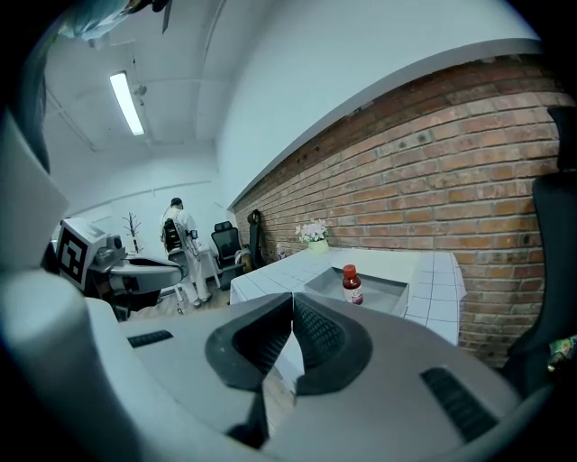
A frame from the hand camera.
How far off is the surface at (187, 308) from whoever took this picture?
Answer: 1646 millimetres
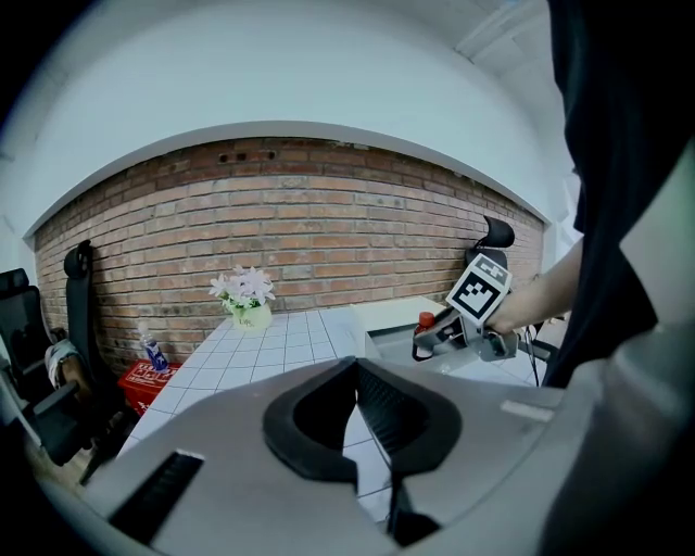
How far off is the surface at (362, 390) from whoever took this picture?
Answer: 95 millimetres
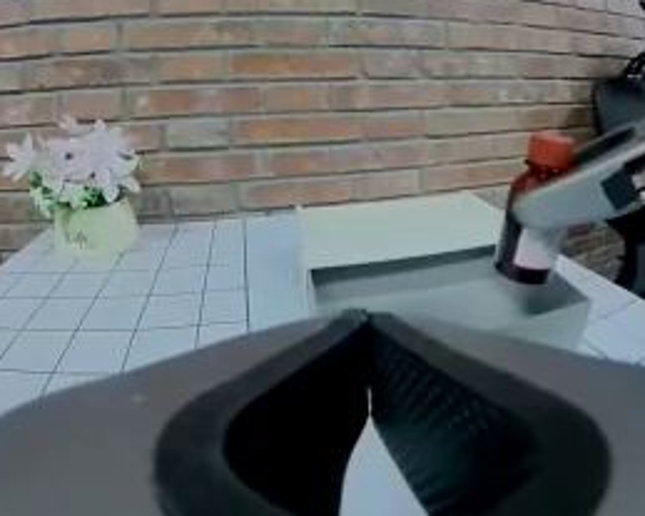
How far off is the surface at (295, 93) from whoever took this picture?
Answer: 614 millimetres
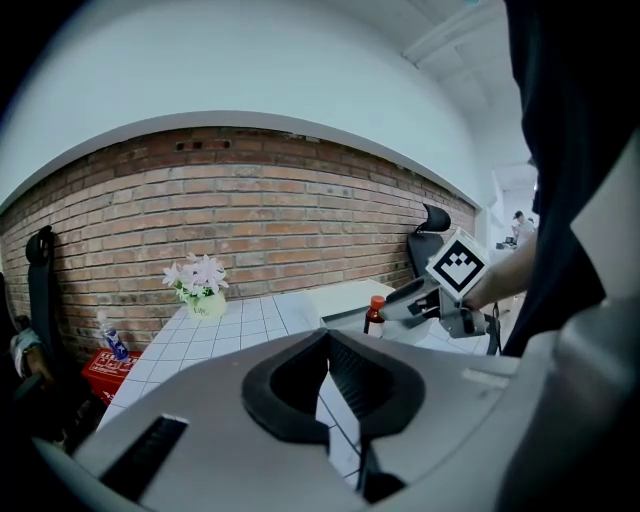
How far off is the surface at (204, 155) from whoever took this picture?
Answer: 430 millimetres
